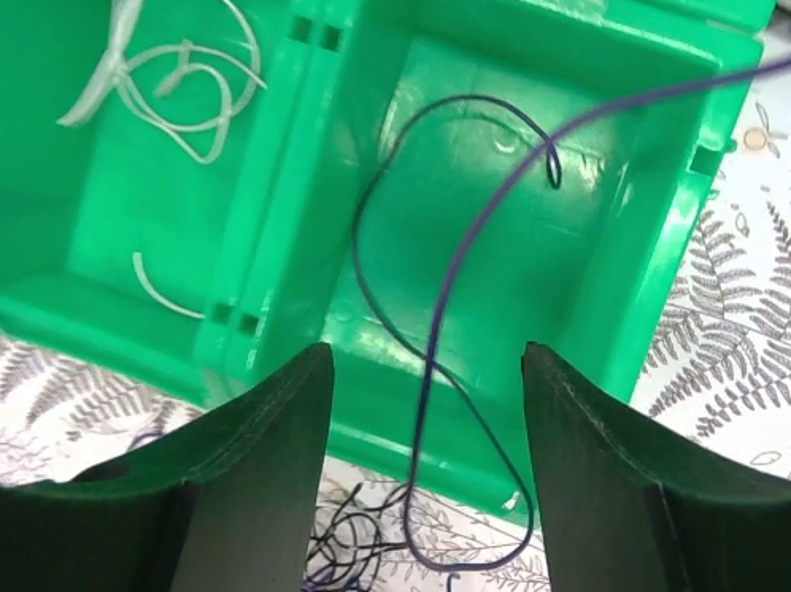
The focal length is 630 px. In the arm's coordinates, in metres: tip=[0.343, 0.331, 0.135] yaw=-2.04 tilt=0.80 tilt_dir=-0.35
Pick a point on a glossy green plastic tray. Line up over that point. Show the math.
Glossy green plastic tray: at (571, 270)
Going straight down, the gripper lands at: (462, 301)
Gap right in the image: about 0.045 m
Gap up in the image: about 0.014 m
Image right, in the arm's axes = (cos(yaw), sin(yaw)) = (cos(-2.04), sin(-2.04)) = (-0.452, -0.892)
Image up, in the arm's axes = (-sin(yaw), cos(yaw)) = (0.892, -0.452)
Move = gap right * image right + gap up * image up = 0.045 * (-0.452, -0.892) + 0.014 * (0.892, -0.452) = (-0.008, -0.046) m
New position = tip + move = (0.343, 0.331) + (-0.008, -0.046) = (0.335, 0.285) m
Length of the move = sqrt((-0.008)^2 + (-0.046)^2) = 0.047 m
Lined up before the move (within 0.02 m)? 0.047 >= 0.02, so no
